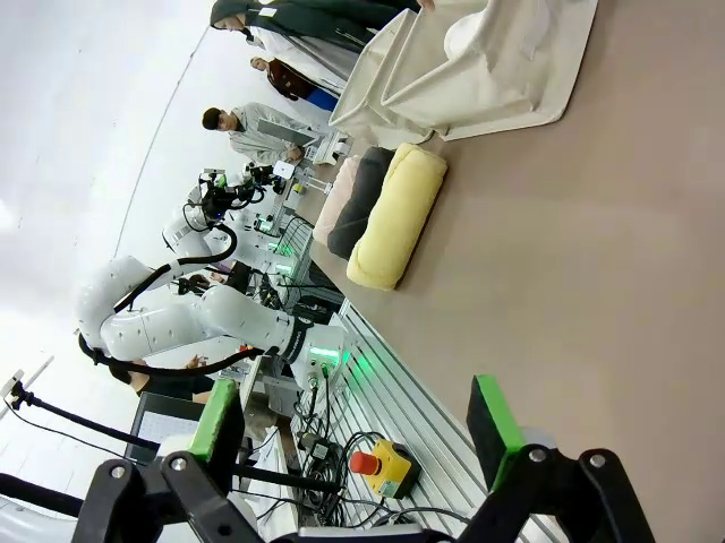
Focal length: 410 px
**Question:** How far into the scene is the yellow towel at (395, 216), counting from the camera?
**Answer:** 55.9 centimeters

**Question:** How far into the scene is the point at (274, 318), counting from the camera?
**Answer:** 102.9 centimeters

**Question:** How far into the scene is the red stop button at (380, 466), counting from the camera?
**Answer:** 62.1 centimeters

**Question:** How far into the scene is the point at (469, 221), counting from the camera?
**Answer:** 48.4 centimeters

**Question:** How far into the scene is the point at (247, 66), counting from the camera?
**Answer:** 479.0 centimeters

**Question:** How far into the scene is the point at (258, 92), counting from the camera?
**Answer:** 489.8 centimeters

